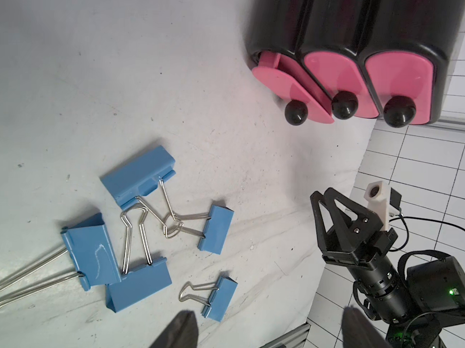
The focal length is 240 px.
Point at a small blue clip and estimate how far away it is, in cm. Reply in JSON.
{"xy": [131, 182], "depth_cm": 18.8}
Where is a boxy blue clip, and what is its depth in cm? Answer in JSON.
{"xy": [218, 302], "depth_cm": 33.3}
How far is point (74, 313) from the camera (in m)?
0.191
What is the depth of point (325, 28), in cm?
21.0
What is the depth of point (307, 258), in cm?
63.8
